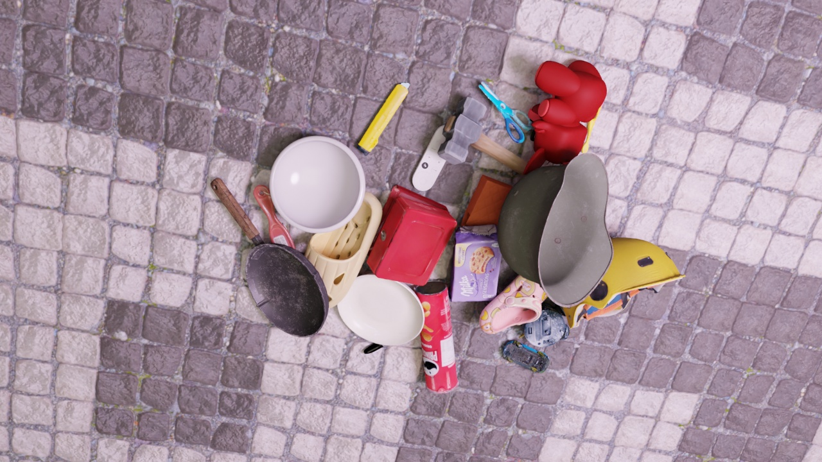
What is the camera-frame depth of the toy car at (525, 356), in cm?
128.2
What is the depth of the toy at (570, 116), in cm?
107.2
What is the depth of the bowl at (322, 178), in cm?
109.4
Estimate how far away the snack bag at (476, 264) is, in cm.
116.1
